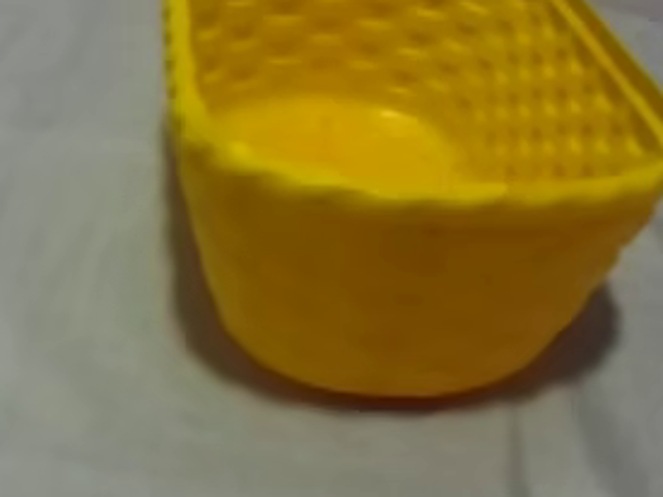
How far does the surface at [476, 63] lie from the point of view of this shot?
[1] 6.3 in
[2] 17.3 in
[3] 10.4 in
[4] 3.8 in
2
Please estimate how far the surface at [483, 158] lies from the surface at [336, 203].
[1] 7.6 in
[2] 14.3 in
1
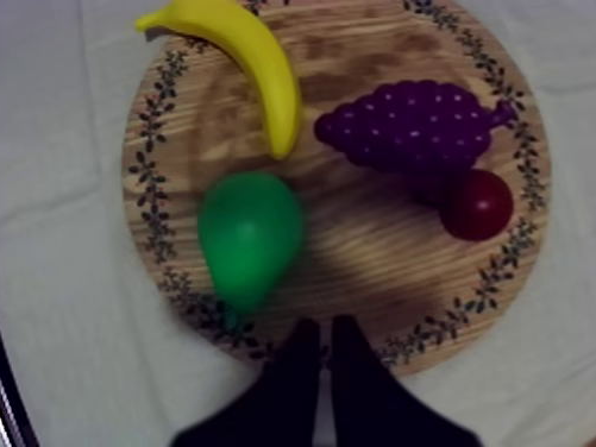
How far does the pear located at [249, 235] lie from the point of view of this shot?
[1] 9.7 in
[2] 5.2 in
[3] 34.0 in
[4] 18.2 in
1
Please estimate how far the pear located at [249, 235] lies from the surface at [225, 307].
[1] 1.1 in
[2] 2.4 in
2
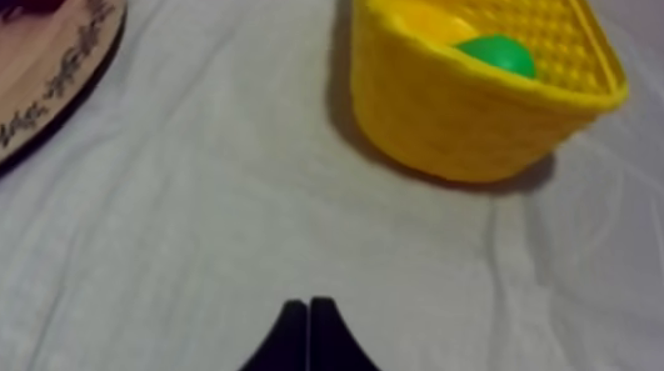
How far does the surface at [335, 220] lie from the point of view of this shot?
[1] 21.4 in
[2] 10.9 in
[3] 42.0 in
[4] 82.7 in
2
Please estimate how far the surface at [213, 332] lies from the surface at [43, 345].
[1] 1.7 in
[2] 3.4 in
2
